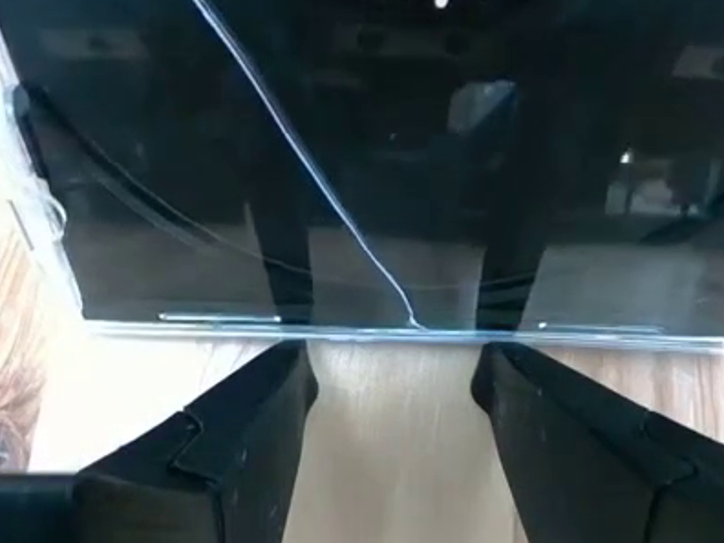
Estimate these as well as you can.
Query: Hey, which is nearer the camera, pixel <10, 50> or pixel <646, 304>?
Result: pixel <10, 50>
Query: Estimate the true distance between pixel <339, 19> and pixel <10, 50>. A rough figure will do.
Result: 41 millimeters
Query: Compute the depth difference, pixel <536, 255> minus pixel <339, 19>. A rough figure will do.
Result: 25 millimeters
Query: How far does pixel <214, 333> sit from pixel <538, 19>? A rough figure will do.
Result: 70 millimeters
Query: Compare the depth of pixel <538, 19> and pixel <214, 333>; which is closer to the camera?
Result: pixel <538, 19>
Query: Depth to pixel <399, 386>, please. A rough figure will do.
Result: 101 millimeters
Query: What's the length of the vector from pixel <646, 304> to pixel <536, 255>? A rough figure will do.
Result: 23 millimeters
